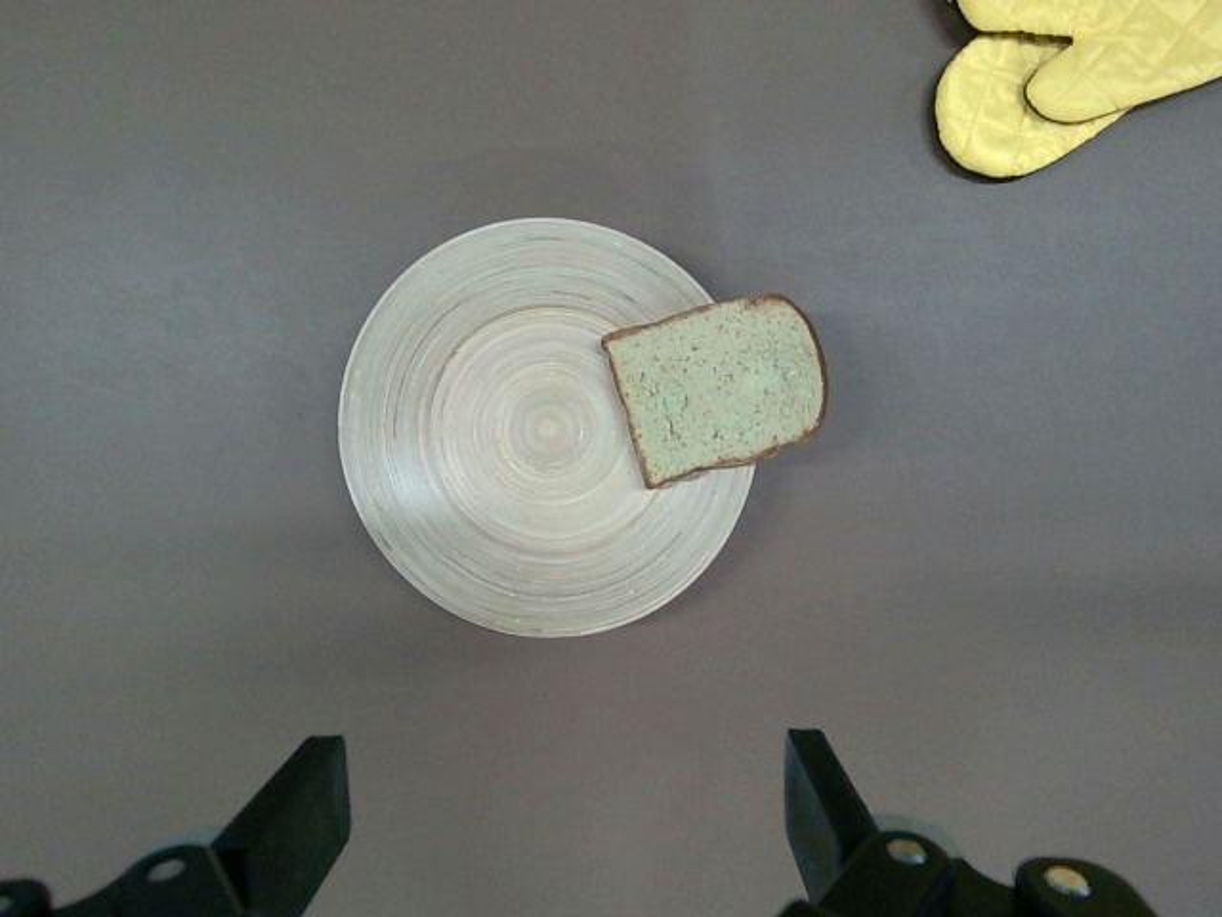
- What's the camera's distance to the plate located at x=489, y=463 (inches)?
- The depth is 22.3in.
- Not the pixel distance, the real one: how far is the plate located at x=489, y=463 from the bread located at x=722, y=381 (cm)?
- Roughly 18.9cm.
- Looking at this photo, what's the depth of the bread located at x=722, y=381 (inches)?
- Depth: 19.7in.
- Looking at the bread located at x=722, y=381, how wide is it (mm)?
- 141mm wide.
